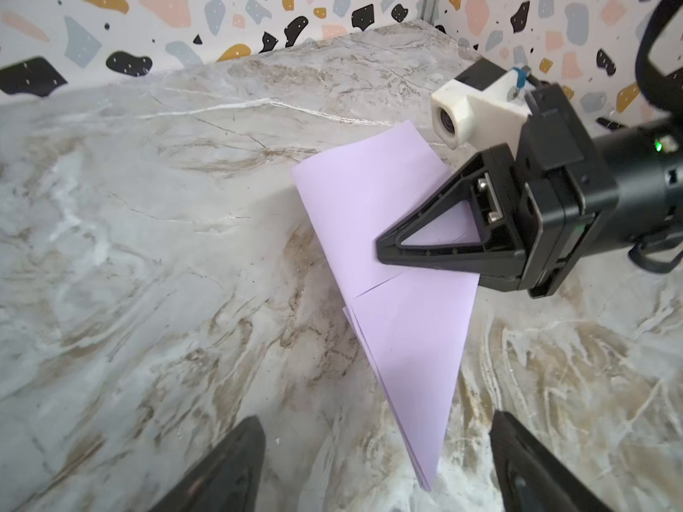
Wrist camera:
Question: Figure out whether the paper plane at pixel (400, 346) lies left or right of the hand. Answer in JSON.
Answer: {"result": "right"}

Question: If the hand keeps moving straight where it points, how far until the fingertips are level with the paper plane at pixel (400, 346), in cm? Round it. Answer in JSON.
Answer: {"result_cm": 6}

